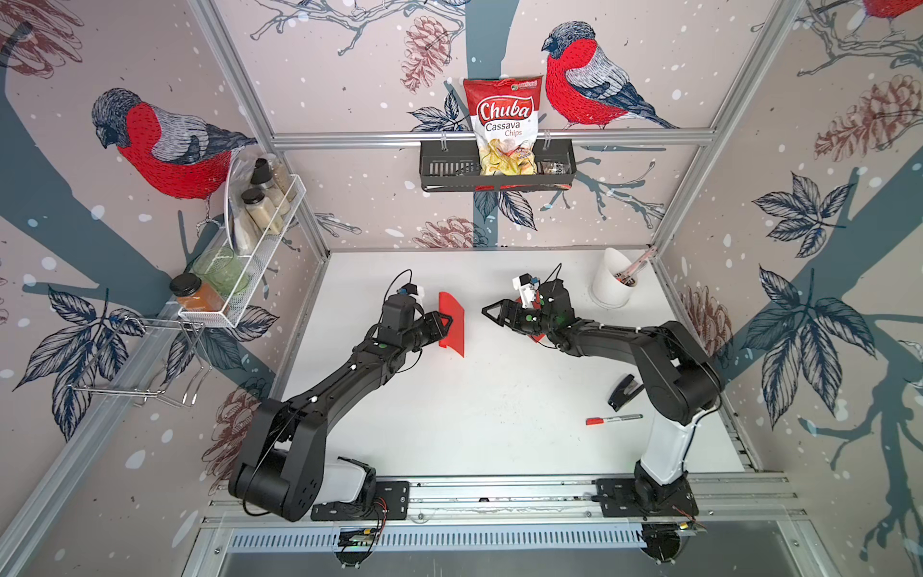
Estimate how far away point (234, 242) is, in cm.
71.2
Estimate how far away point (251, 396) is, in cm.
88.7
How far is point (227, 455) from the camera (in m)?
0.800
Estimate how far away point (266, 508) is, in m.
0.421
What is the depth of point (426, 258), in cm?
127.6
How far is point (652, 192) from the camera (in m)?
1.161
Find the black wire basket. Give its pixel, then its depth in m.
(445, 166), 0.956 m
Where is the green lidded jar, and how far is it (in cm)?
(218, 264), 72.6 cm
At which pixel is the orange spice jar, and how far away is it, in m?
(193, 294), 0.605 m
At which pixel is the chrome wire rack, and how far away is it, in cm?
(149, 357), 57.1 cm
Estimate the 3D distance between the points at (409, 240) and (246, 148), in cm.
54.6
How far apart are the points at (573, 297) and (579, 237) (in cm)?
25.8
